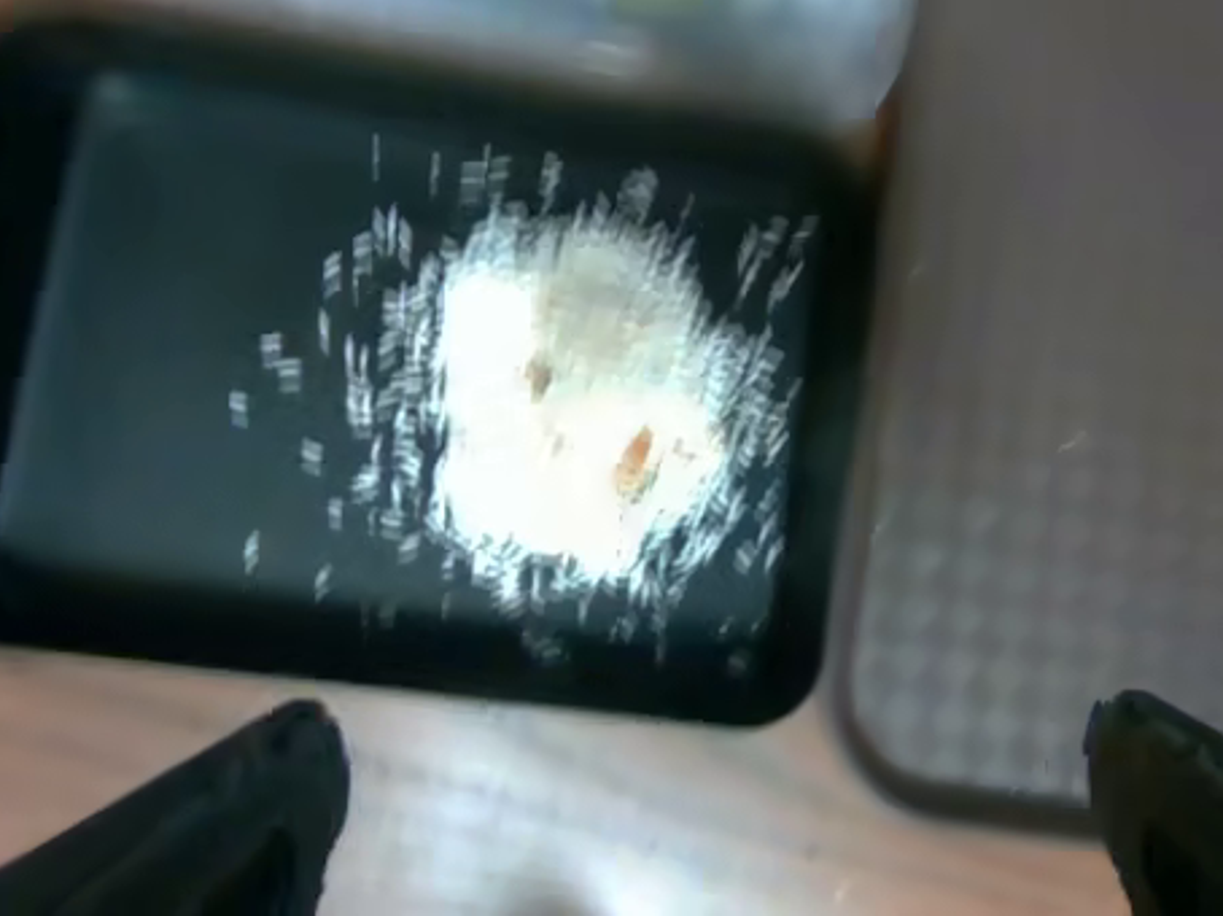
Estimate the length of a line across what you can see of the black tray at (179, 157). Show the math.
Actual size ≈ 20.3 cm
Edges: (329, 678), (401, 65)
Apparent size = sqrt((401 - 329)^2 + (678 - 65)^2) = 617 px
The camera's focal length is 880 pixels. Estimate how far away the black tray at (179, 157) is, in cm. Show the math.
Distance = focal length * actual size / apparent size = 880 * 20.3 / 617 = 29.0 cm
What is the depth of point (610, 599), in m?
0.291
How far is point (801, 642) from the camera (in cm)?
28.1
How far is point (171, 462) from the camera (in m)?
0.279
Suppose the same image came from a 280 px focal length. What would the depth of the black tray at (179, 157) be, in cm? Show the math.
Distance = focal length * actual size / apparent size = 280 * 20.3 / 617 = 9.2 cm
